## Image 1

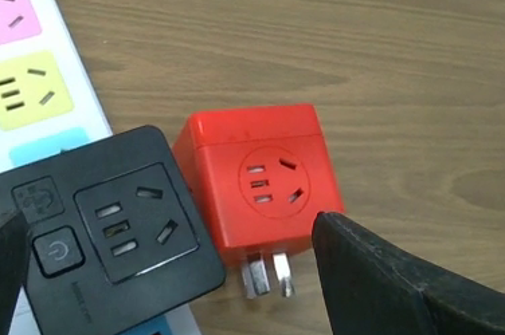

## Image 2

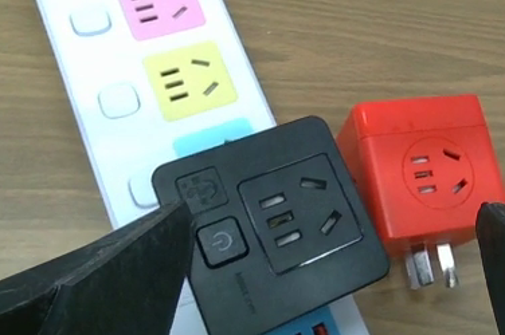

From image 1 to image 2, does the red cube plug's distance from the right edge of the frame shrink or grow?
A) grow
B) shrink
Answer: B
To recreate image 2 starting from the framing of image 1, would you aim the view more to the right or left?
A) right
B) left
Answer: B
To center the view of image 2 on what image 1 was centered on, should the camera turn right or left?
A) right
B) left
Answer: A
